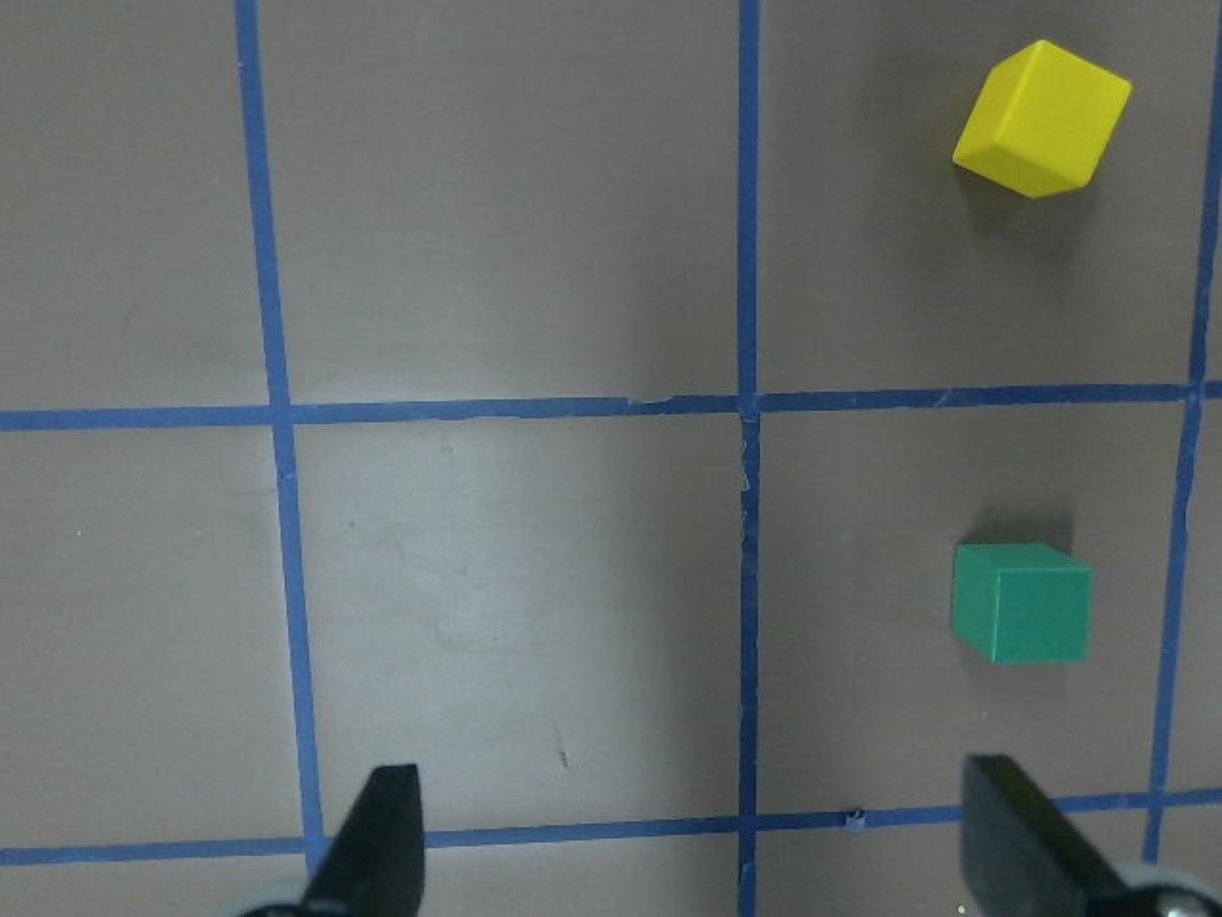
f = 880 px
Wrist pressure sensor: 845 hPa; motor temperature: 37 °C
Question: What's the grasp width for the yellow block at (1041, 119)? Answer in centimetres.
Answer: 7 cm

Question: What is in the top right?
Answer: A yellow block

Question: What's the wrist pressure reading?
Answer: 845 hPa

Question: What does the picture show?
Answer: A yellow block and a green block sit on a grey surface marked with a blue grid, with two dark gripper fingers at the bottom edge.

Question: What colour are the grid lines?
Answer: Blue

